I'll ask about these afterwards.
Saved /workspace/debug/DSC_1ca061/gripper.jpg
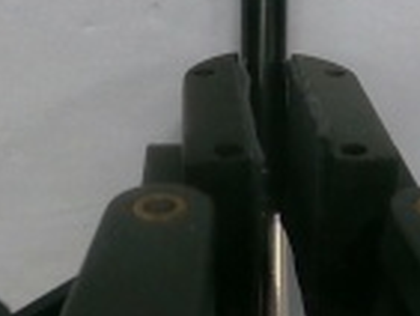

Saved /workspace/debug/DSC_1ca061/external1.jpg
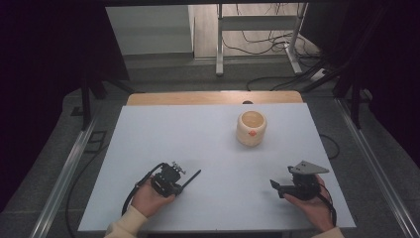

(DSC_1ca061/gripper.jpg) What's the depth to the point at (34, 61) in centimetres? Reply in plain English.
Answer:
Looking through the camera, the point at (34, 61) is about 10.8 centimeters away.
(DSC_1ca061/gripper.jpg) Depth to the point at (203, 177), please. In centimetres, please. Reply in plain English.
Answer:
Relative to the camera, the point at (203, 177) sits at a depth of 8.3 centimeters.
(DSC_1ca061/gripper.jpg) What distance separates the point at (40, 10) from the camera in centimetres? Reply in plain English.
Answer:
The range from the camera to the point at (40, 10) is 10.8 centimeters.
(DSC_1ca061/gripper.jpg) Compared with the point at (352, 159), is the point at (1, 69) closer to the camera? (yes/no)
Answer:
No
